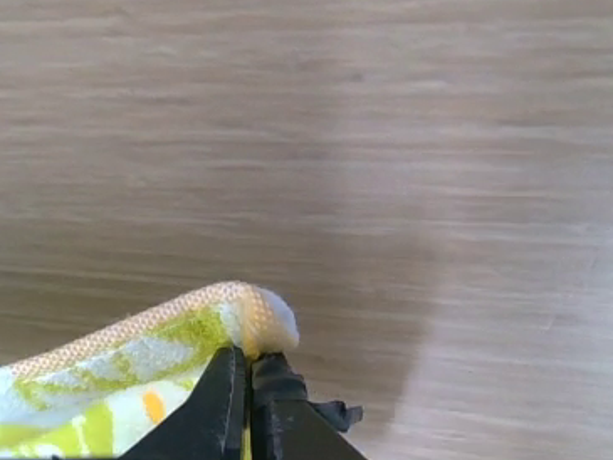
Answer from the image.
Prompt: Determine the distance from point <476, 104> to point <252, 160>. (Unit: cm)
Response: 12.0 centimetres.

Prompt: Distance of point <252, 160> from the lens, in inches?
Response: 14.4 inches.

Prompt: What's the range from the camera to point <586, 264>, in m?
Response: 0.329 metres.

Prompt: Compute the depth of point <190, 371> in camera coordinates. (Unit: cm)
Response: 16.0 centimetres.

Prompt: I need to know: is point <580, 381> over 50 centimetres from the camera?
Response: No.

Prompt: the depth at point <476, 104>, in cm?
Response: 33.8 centimetres.

